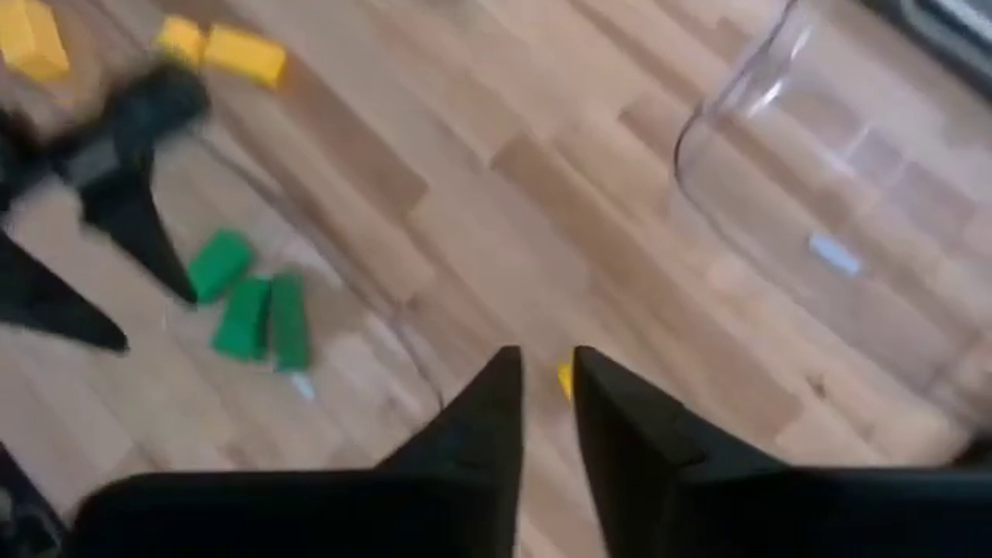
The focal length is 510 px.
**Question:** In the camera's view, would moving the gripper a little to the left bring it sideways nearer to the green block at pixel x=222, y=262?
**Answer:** yes

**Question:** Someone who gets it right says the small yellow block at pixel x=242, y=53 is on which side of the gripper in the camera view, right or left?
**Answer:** left

